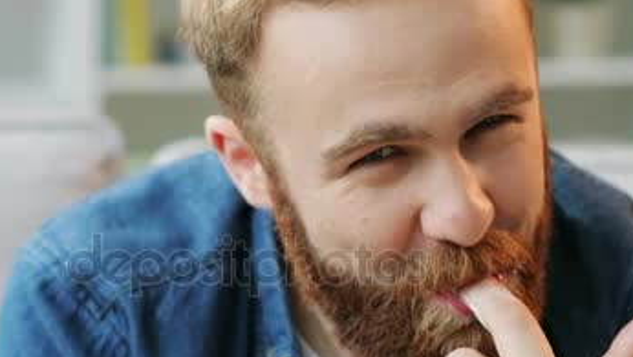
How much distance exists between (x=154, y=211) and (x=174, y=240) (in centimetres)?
5

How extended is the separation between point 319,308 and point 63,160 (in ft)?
1.62

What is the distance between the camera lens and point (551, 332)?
122 centimetres

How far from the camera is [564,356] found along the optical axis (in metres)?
1.22

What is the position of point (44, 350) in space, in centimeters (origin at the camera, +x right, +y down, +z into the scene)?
(-23, 14, 115)

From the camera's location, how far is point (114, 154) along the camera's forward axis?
1.57 meters

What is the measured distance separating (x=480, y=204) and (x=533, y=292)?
112mm

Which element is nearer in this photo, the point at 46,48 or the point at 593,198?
the point at 593,198

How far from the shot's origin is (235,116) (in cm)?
113

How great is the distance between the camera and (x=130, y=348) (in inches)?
45.4

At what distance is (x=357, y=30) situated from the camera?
983 millimetres

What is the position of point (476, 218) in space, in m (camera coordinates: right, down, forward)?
(0.11, 0.03, 0.98)

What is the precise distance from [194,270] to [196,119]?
8.04 feet

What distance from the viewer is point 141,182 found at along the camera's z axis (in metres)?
1.27

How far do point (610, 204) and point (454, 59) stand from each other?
33 centimetres

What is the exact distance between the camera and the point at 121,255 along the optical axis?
118cm

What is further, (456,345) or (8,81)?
(8,81)

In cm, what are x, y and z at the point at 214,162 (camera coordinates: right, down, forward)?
(-10, -2, 131)

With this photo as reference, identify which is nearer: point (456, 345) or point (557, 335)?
point (456, 345)

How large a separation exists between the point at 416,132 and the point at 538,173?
0.38ft

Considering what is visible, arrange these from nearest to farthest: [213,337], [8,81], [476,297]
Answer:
[476,297] → [213,337] → [8,81]

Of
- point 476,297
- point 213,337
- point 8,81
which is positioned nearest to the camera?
point 476,297

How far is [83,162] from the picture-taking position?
1528mm
